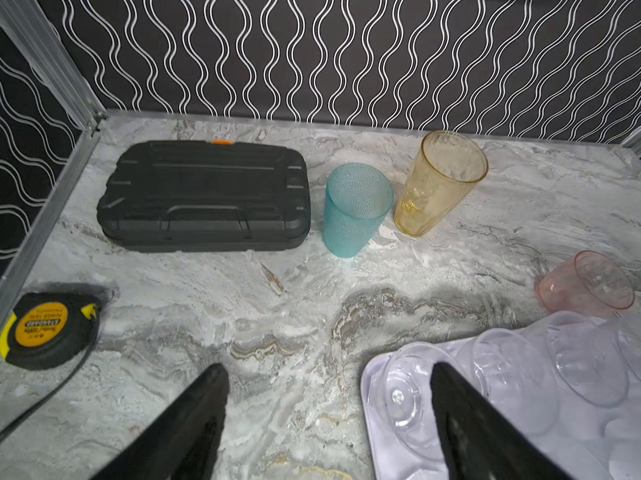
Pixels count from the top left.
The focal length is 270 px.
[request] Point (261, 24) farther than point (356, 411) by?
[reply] about 111 mm
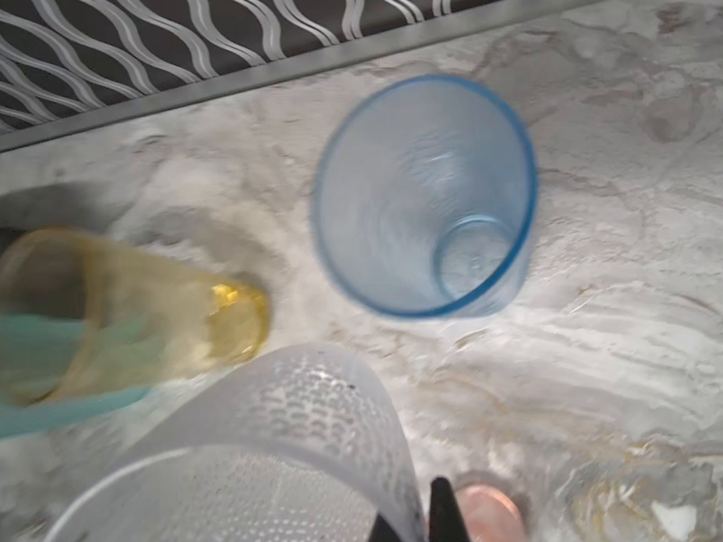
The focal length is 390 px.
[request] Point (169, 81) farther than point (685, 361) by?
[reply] about 252 mm
